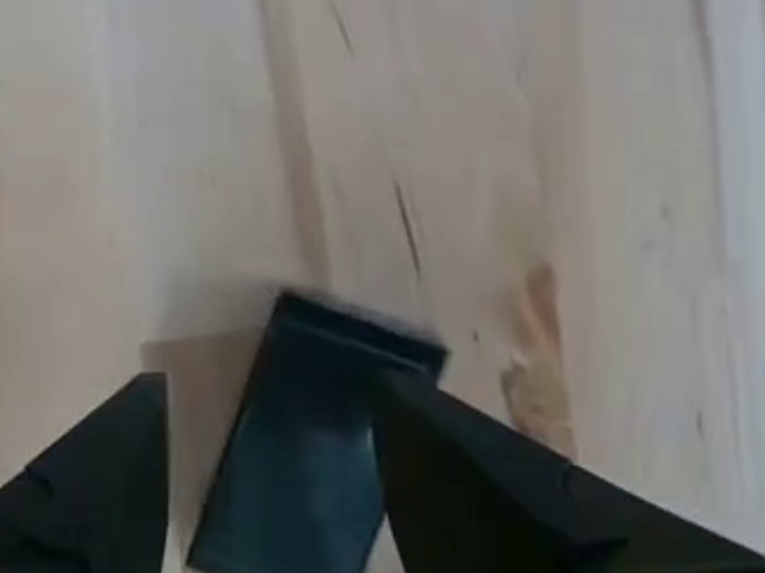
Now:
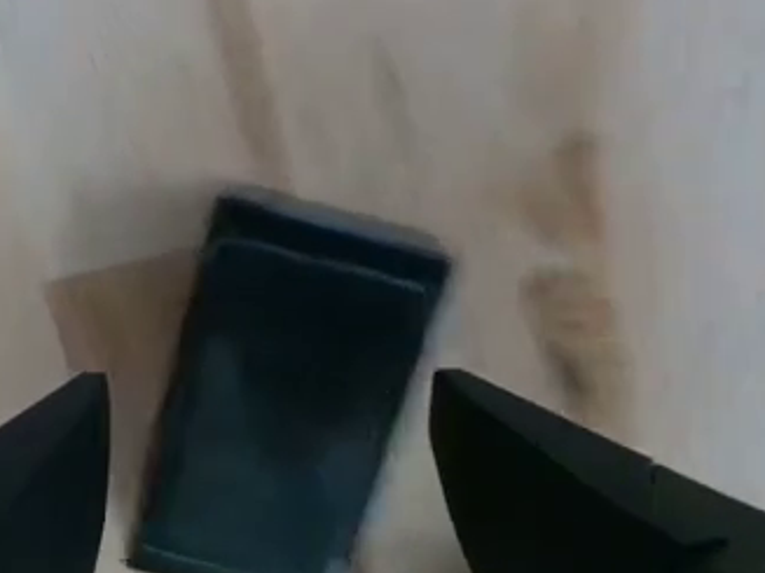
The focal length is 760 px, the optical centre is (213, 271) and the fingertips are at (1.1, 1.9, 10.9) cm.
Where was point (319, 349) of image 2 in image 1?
[346, 407]
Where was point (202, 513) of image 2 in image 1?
[245, 528]
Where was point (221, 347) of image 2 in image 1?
[272, 404]
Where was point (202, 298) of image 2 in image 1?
[261, 365]
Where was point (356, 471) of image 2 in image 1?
[366, 505]
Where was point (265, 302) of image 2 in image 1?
[310, 369]
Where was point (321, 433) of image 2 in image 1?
[342, 474]
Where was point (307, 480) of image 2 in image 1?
[328, 509]
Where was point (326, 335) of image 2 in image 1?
[351, 397]
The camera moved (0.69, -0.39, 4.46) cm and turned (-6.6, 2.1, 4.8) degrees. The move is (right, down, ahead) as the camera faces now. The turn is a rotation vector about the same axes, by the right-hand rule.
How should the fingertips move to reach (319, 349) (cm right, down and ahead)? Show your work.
In image 1: (346, 407)
Lens distortion: small
With the camera's turn undone = (346, 407) rotated by (6.6, -2.1, -4.8) degrees = (323, 307)
Disparity in y = 307 - 349 = -42 px
Pixels from centre = 307 - 271 = 36 px
Depth = (focal length · move down - pixels from centre · move ahead) / disparity = (760 · (-0.39) - 36 · 4.46) / (-42) = (-296.4 - 160.56) / (-42) = -456.96 / (-42) = 10.9 cm
Right of the camera = (x - centre x) · depth / focal length = (319 - 213) · 10.9 / 760 = 1.5 cm
Down from the camera = (y - centre y) · depth / focal length = (349 - 271) · 10.9 / 760 = 1.1 cm
From the fingertips = (right, down, depth) - fingertips = (1.5, 1.1, 10.9) - (1.1, 1.9, 10.9) = (0.4, -0.8, 0.0) cm
If I closed now, would that point be between the fingertips? yes
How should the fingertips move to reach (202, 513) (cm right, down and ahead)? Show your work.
In image 1: (245, 528)
Lens distortion: small
With the camera's turn undone = (245, 528) rotated by (6.6, -2.1, -4.8) degrees = (234, 431)
Disparity in y = 431 - 513 = -82 px
Pixels from centre = 431 - 271 = 160 px
Depth = (focal length · move down - pixels from centre · move ahead) / disparity = (760 · (-0.39) - 160 · 4.46) / (-82) = (-296.4 - 713.6) / (-82) = -1010 / (-82) = 12.3 cm
Right of the camera = (x - centre x) · depth / focal length = (202 - 213) · 12.3 / 760 = -0.2 cm
Down from the camera = (y - centre y) · depth / focal length = (513 - 271) · 12.3 / 760 = 3.9 cm
From the fingertips = (right, down, depth) - fingertips = (-0.2, 3.9, 12.3) - (1.1, 1.9, 10.9) = (-1.3, 2.0, 1.4) cm
If I closed now, would that point be between the fingertips? no
